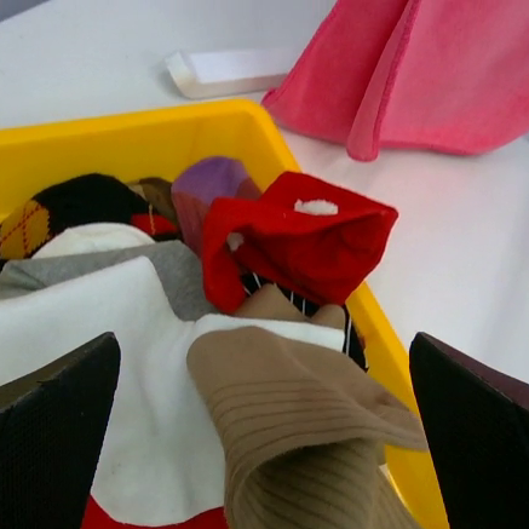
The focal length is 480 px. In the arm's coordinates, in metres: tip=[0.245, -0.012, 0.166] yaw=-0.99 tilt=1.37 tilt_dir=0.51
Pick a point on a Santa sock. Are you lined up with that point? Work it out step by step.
Santa sock: at (266, 230)
Spot straight below the gripper: (218, 395)
Offset right in the image: about 0.016 m
Offset up in the image: about 0.076 m
Image right, in the arm's axes = (cos(yaw), sin(yaw)) = (cos(-0.99), sin(-0.99)) = (0.549, -0.836)
Image up, in the arm's axes = (-sin(yaw), cos(yaw)) = (0.836, 0.549)
Move = offset right * image right + offset up * image up = 0.016 * (0.549, -0.836) + 0.076 * (0.836, 0.549) = (0.072, 0.028) m
Goal = tip + move = (0.245, -0.012) + (0.072, 0.028) = (0.317, 0.016) m
Distance to move = sqrt(0.072^2 + 0.028^2) = 0.077 m
Lined up (within 0.02 m)? 0.077 >= 0.02, so no
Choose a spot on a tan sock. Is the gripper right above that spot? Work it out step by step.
Tan sock: at (315, 513)
Spot straight below the gripper: (218, 395)
Offset right in the image: about 0.035 m
Offset up in the image: about -0.045 m
Image right, in the arm's axes = (cos(yaw), sin(yaw)) = (cos(-0.99), sin(-0.99)) = (0.549, -0.836)
Image up, in the arm's axes = (-sin(yaw), cos(yaw)) = (0.836, 0.549)
Move = offset right * image right + offset up * image up = 0.035 * (0.549, -0.836) + (-0.045) * (0.836, 0.549) = (-0.018, -0.054) m
Goal = tip + move = (0.245, -0.012) + (-0.018, -0.054) = (0.227, -0.066) m
Distance to move = sqrt((-0.018)^2 + (-0.054)^2) = 0.057 m
Lined up (within 0.02 m)? 0.057 >= 0.02, so no
